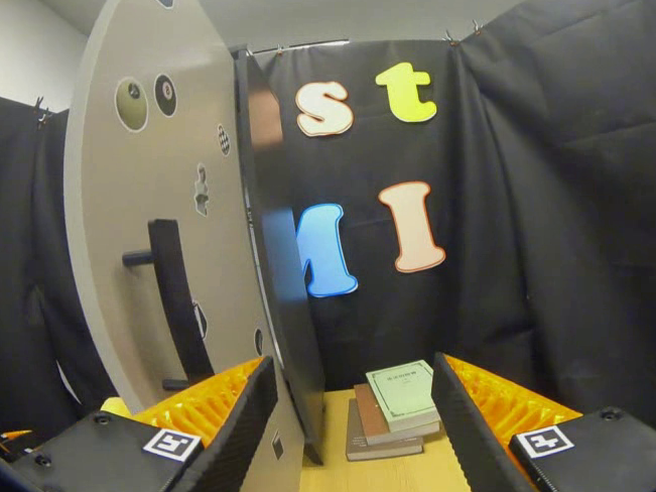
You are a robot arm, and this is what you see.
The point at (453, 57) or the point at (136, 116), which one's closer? Closer: the point at (136, 116)
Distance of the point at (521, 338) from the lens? Around 84.6cm.
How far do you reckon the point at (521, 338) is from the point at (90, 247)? 107.0cm
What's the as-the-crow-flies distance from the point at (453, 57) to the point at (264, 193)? approx 102.0cm
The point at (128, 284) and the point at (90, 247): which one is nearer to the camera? Pretty sure it's the point at (90, 247).
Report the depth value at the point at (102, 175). About 14.9cm.
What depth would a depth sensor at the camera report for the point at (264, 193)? The camera is 50.6cm from the point at (264, 193).
